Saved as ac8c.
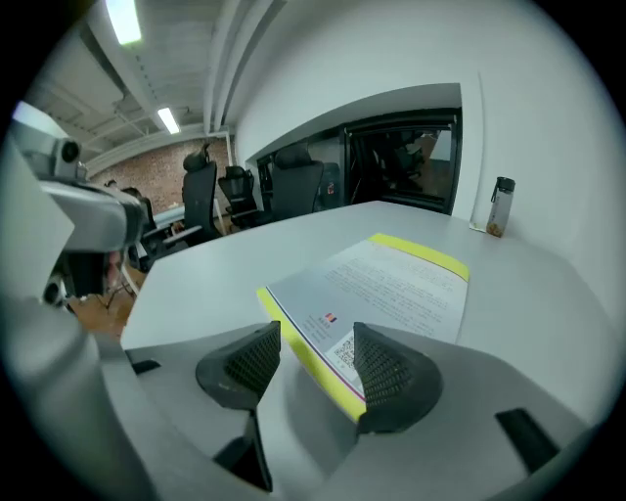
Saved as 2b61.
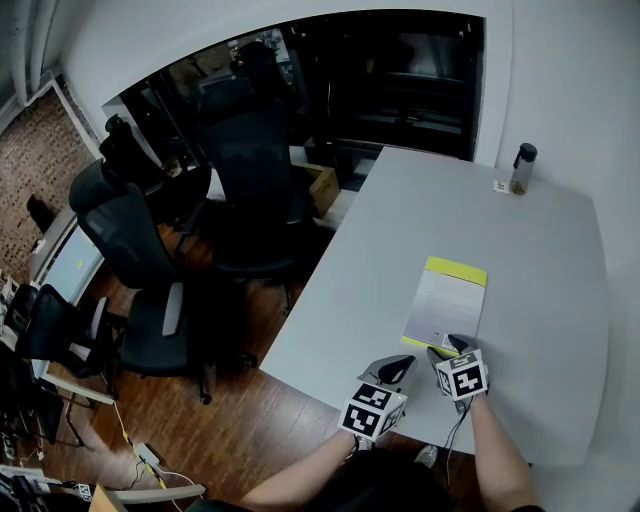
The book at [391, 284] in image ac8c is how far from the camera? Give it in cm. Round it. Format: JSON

{"value_cm": 16}

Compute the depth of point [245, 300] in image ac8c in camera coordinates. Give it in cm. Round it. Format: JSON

{"value_cm": 18}

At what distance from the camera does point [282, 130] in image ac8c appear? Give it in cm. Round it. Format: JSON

{"value_cm": 129}

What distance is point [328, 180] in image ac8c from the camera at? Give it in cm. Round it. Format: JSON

{"value_cm": 144}

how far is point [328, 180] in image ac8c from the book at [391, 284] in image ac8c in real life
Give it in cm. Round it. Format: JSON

{"value_cm": 150}

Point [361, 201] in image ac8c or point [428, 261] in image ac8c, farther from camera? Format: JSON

{"value": "point [361, 201] in image ac8c"}

